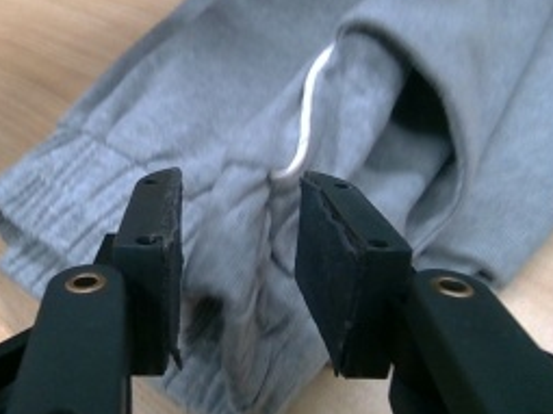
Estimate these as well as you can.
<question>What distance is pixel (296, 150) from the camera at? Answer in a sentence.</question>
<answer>From where the picture was taken, pixel (296, 150) is about 13.9 centimetres away.</answer>
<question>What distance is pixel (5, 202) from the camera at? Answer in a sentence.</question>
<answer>From where the picture was taken, pixel (5, 202) is about 15.0 centimetres away.</answer>
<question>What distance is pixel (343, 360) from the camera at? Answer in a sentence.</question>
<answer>From where the picture was taken, pixel (343, 360) is about 8.2 centimetres away.</answer>
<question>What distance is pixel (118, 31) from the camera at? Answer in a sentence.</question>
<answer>From where the picture was taken, pixel (118, 31) is about 28.0 centimetres away.</answer>
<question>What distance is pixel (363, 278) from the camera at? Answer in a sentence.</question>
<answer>From where the picture was taken, pixel (363, 278) is about 7.7 centimetres away.</answer>
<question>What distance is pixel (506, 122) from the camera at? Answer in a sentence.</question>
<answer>From where the picture was taken, pixel (506, 122) is about 20.3 centimetres away.</answer>
